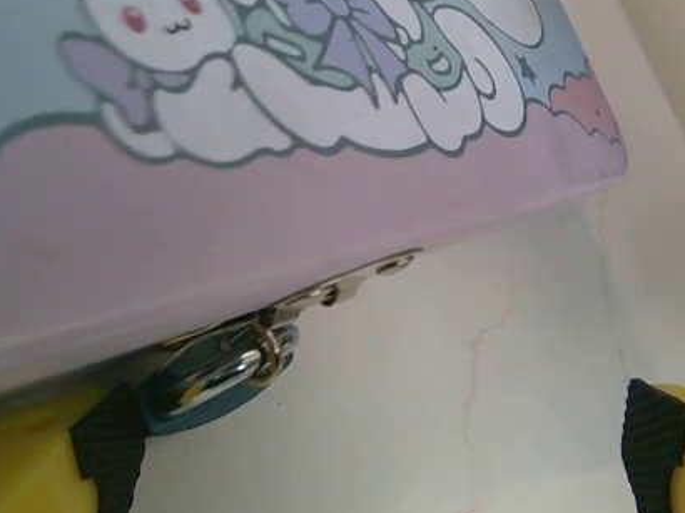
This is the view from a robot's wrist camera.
| forward end effector travel left to the padlock seen at <223, 365> | 0.8 cm. |
| pre-approach TCP alignment for the padlock seen at <223, 365> | 2.4 cm left / 0.3 cm up. |
